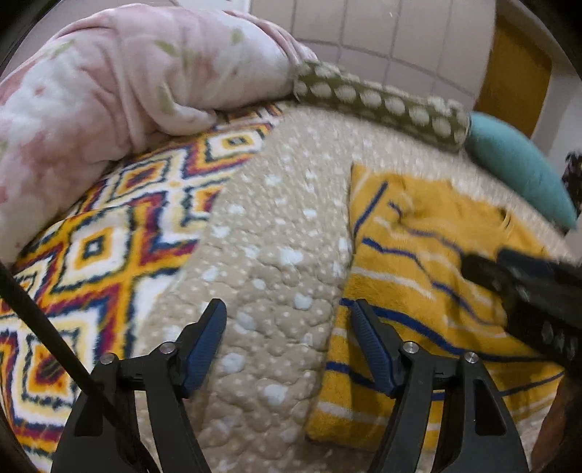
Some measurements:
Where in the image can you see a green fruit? Not in view
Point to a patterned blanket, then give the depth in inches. (x=109, y=247), 6.0in
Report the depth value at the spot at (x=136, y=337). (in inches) 4.5
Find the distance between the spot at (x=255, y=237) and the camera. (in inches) 6.7
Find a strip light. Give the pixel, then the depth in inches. Not visible
